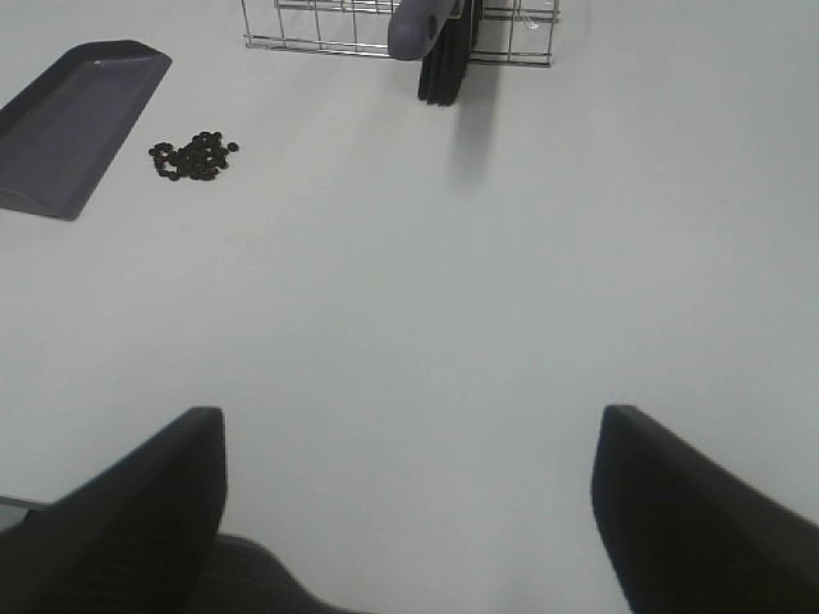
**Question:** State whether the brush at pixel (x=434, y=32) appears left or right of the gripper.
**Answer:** I'm going with right.

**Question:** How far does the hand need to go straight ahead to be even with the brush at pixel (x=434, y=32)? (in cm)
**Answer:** Estimated 33.6 centimetres.

